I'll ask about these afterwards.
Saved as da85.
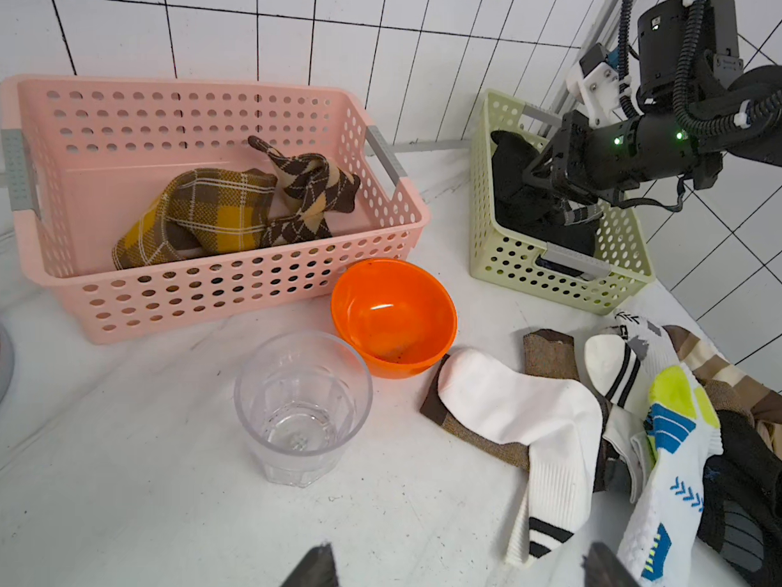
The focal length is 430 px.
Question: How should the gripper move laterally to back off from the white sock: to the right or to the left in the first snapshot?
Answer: Left.

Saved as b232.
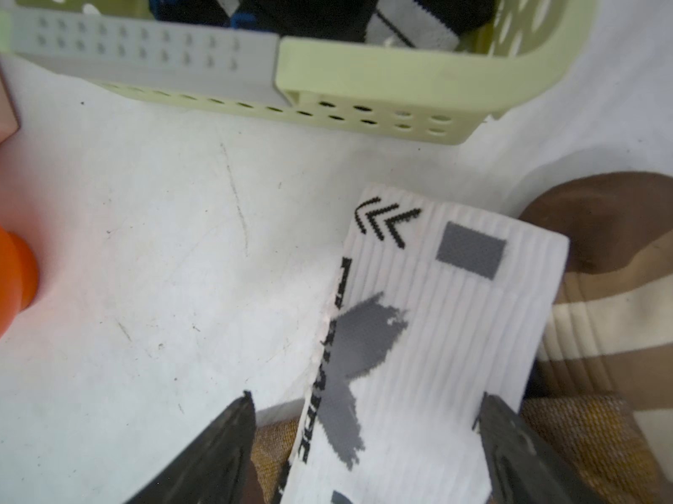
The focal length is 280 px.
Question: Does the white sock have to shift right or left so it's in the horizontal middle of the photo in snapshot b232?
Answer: Left.

